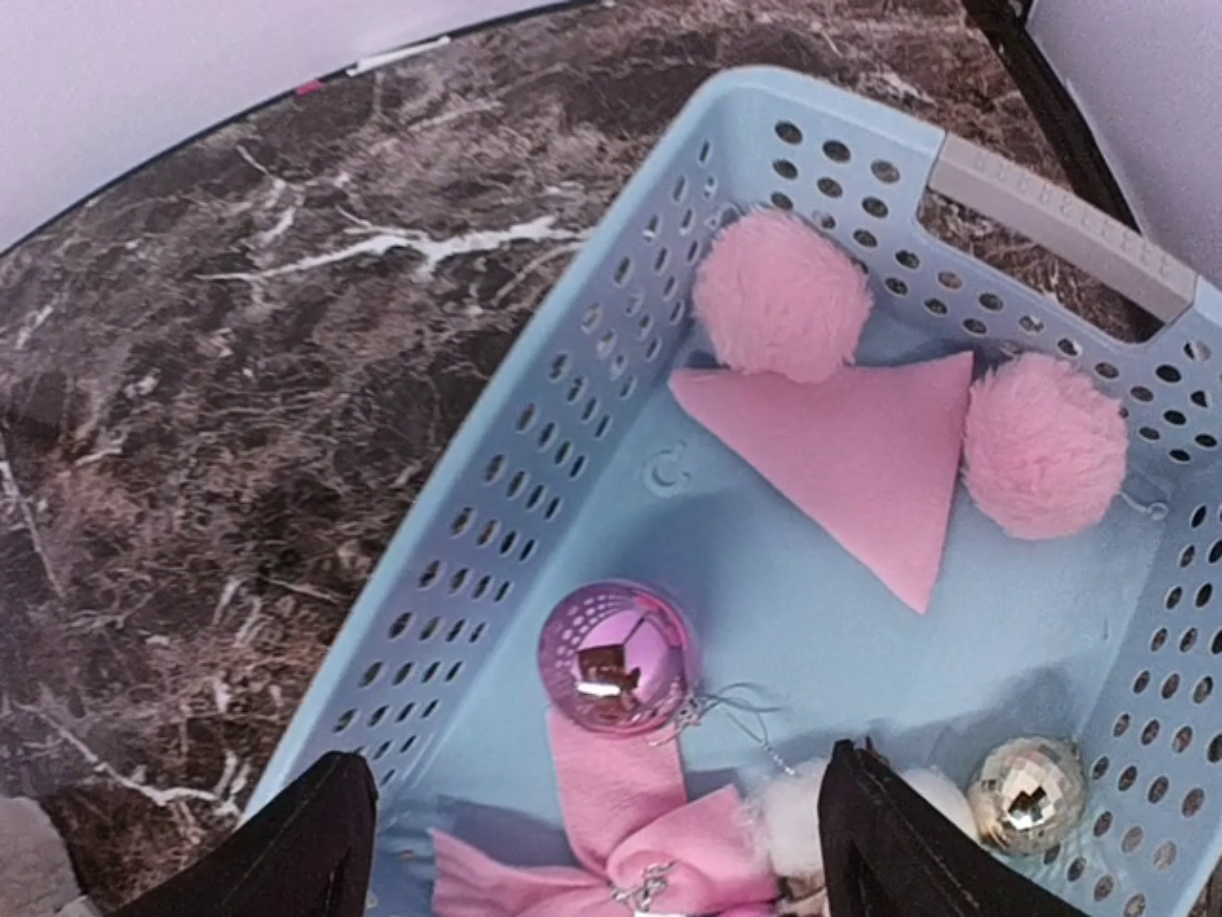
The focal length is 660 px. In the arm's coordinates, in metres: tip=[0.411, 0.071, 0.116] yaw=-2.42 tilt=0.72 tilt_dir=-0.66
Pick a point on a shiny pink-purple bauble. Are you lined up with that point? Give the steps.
Shiny pink-purple bauble: pixel (617, 648)
Going straight down, the gripper lands at: (644, 724)
Gap right in the image ~ -0.007 m
Gap up in the image ~ 0.021 m
Image right, in the arm's axes = (cos(yaw), sin(yaw)) = (cos(-2.42), sin(-2.42)) = (-0.751, -0.661)
Image up, in the arm's axes = (-sin(yaw), cos(yaw)) = (0.661, -0.751)
Move = gap right * image right + gap up * image up = -0.007 * (-0.751, -0.661) + 0.021 * (0.661, -0.751) = (0.019, -0.011) m
New position = tip + move = (0.411, 0.071) + (0.019, -0.011) = (0.430, 0.060) m
Distance to move = sqrt(0.019**2 + (-0.011)**2) = 0.022 m
Lined up (within 0.02 m)? 0.022 >= 0.02, so no
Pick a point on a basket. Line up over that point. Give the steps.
Basket: pixel (575, 478)
Going straight down, the gripper lands at: (644, 724)
Gap right in the image ~ -0.022 m
Gap up in the image ~ 0.072 m
Image right, in the arm's axes = (cos(yaw), sin(yaw)) = (cos(-2.42), sin(-2.42)) = (-0.751, -0.661)
Image up, in the arm's axes = (-sin(yaw), cos(yaw)) = (0.661, -0.751)
Move = gap right * image right + gap up * image up = -0.022 * (-0.751, -0.661) + 0.072 * (0.661, -0.751) = (0.064, -0.040) m
New position = tip + move = (0.411, 0.071) + (0.064, -0.040) = (0.475, 0.031) m
Distance to move = sqrt(0.064**2 + (-0.040)**2) = 0.075 m
Lined up to begin with (within 0.02 m)? 0.075 >= 0.02, so no
